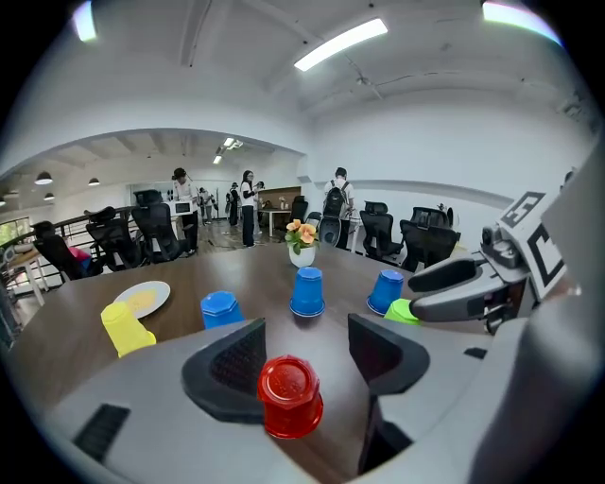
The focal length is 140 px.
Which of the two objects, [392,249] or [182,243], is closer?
[182,243]

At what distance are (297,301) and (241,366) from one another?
0.191m

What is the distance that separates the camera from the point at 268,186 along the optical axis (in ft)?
14.818

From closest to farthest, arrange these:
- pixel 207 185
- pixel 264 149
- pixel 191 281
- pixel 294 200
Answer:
1. pixel 191 281
2. pixel 294 200
3. pixel 264 149
4. pixel 207 185

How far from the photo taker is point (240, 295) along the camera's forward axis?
296 millimetres

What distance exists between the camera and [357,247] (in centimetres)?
268.3

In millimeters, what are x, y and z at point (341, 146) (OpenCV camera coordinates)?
(718, -1925, 2390)

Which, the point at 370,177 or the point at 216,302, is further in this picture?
the point at 370,177

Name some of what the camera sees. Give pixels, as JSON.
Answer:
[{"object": "red cup", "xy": [289, 398]}]

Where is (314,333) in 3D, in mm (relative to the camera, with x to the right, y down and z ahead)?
(16, 148, 217)

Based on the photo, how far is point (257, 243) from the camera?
319.2 cm

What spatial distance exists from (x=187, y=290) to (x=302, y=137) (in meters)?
3.463

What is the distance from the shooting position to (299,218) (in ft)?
10.869

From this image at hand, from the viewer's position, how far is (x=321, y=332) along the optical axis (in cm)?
21.9

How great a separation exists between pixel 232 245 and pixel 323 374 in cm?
322.5

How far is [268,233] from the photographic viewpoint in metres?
4.019

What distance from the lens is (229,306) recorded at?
0.158 m

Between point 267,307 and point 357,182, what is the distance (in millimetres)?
2717
